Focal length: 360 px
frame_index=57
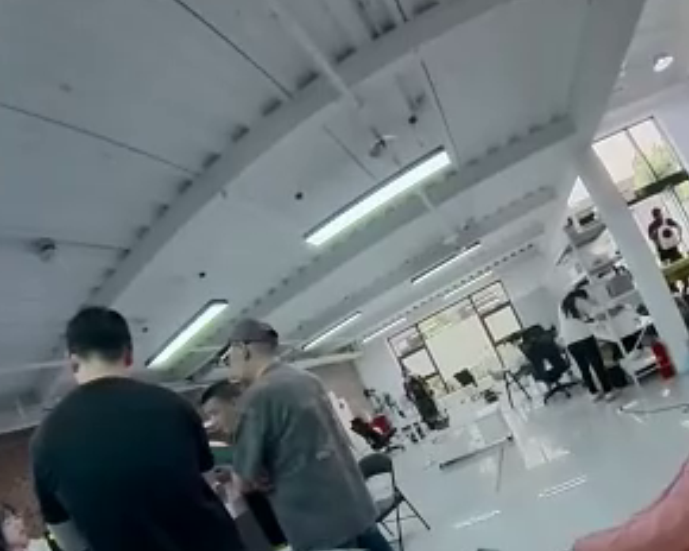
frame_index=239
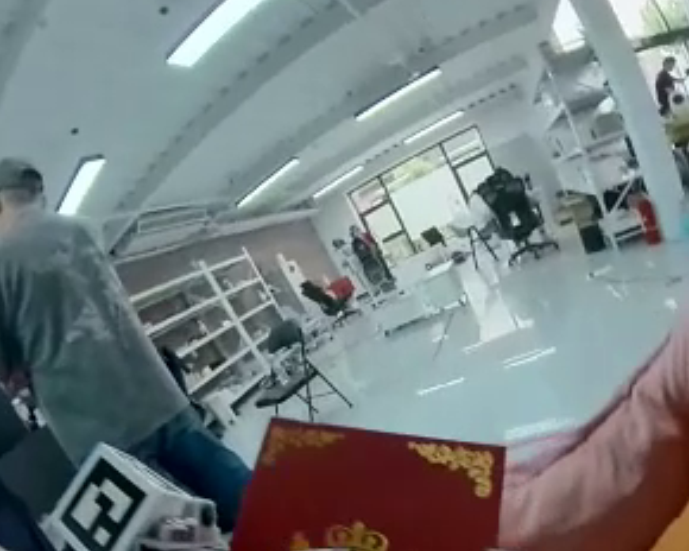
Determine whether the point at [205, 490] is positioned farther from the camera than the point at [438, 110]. No.
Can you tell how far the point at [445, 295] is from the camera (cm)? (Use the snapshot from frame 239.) Looks like 379 cm.
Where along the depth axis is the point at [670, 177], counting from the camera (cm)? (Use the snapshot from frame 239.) 232 cm.
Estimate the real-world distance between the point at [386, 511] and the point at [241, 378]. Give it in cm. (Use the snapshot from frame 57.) Around 180 cm.
